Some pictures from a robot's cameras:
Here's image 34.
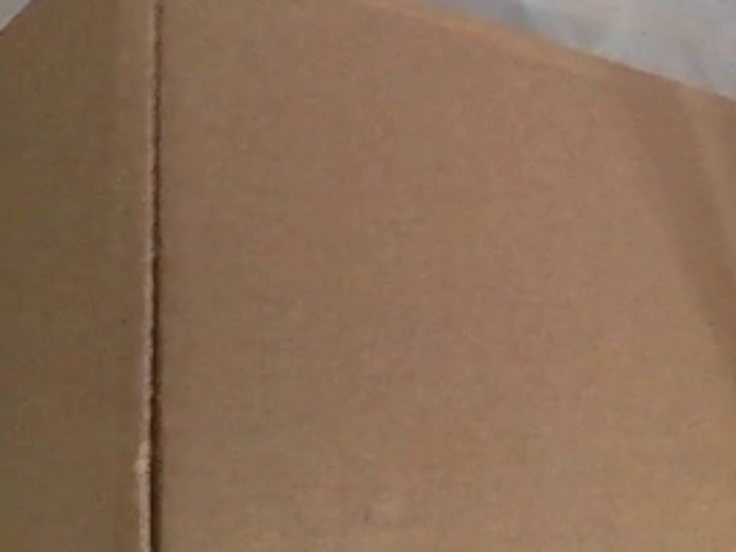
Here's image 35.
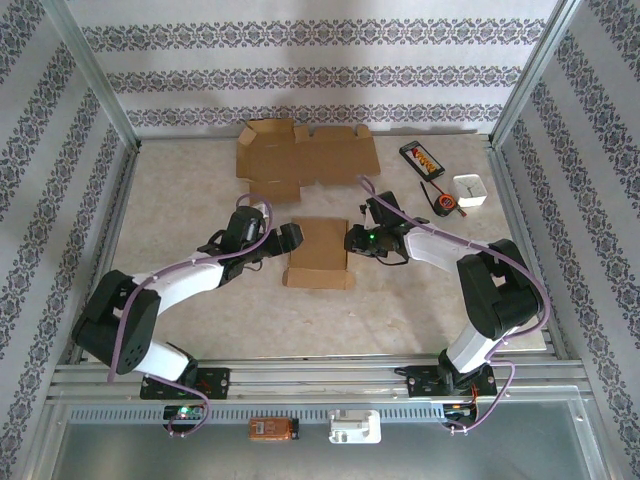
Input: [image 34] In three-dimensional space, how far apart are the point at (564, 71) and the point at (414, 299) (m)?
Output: About 0.057 meters apart.
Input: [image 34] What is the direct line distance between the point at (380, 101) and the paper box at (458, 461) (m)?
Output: Estimated: 0.055 meters.
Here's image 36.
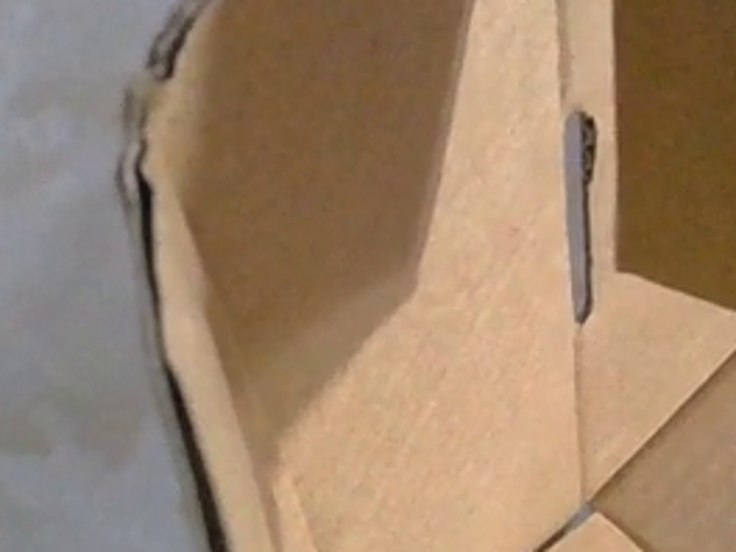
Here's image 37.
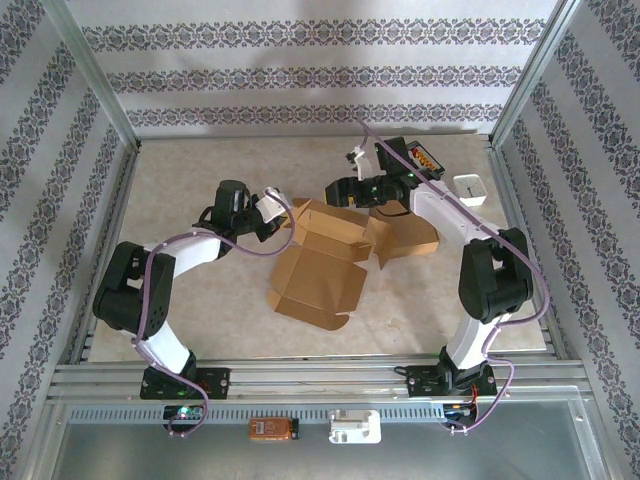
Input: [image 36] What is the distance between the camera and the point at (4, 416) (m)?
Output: Approximately 0.245 meters.
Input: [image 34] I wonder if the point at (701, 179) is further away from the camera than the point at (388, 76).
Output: Yes.
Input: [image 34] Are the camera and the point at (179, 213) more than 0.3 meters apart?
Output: No.
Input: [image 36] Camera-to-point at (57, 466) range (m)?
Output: The depth is 0.235 meters.
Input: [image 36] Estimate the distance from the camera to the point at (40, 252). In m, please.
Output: I'd say 0.267 meters.
